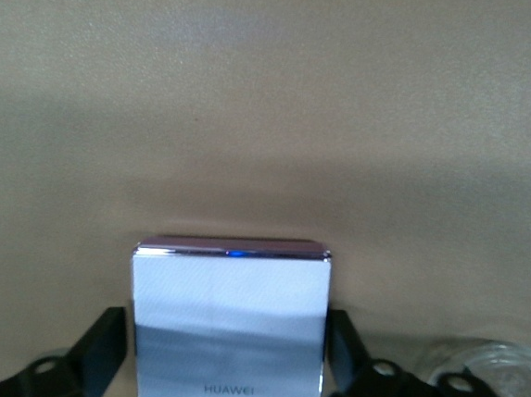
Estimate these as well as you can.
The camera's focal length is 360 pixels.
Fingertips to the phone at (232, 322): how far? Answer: roughly 2.9 cm
